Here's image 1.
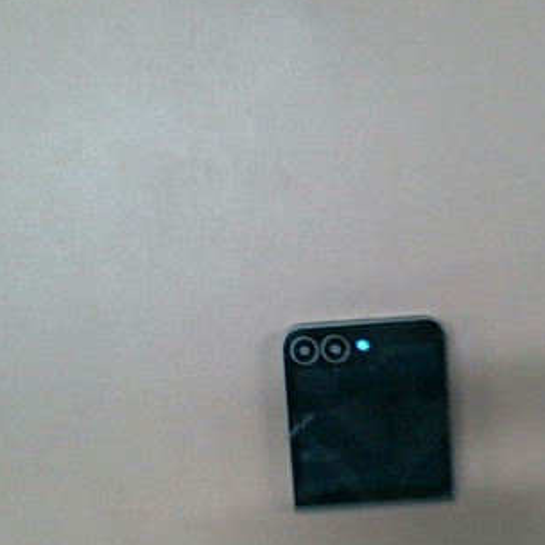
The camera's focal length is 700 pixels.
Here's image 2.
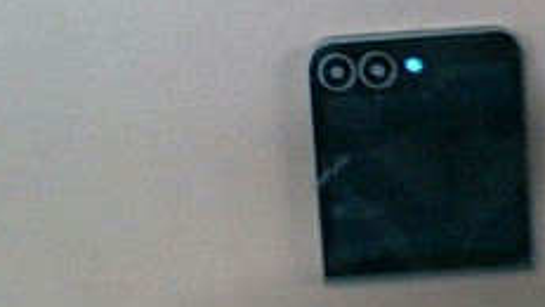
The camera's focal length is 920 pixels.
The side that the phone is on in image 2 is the right.
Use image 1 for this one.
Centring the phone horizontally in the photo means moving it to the left.
